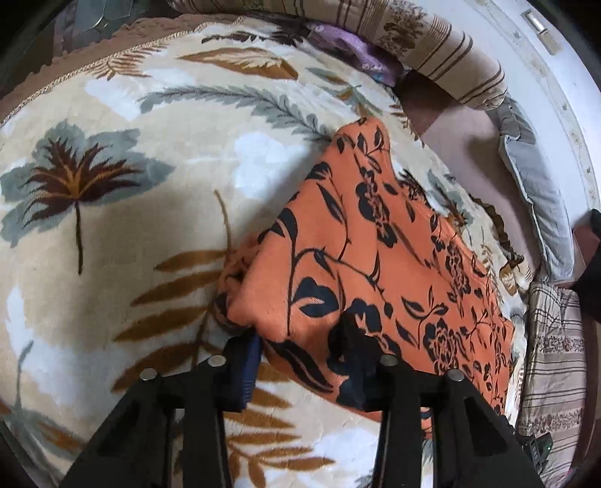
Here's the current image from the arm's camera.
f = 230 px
Input: What is the range offset of the point at x=480, y=210 behind the leaf-print blanket at x=112, y=225? Reply in plain English.
Output: About 33.9 cm further away.
Input: Can you measure the point at x=316, y=419 to the leaf-print blanket at x=112, y=225? Reply in plain English.
Output: About 17.3 cm apart.
Input: Guess how far the point at x=326, y=296 is from the lens. Reply in plain English.
Output: The depth is 11.4 cm.
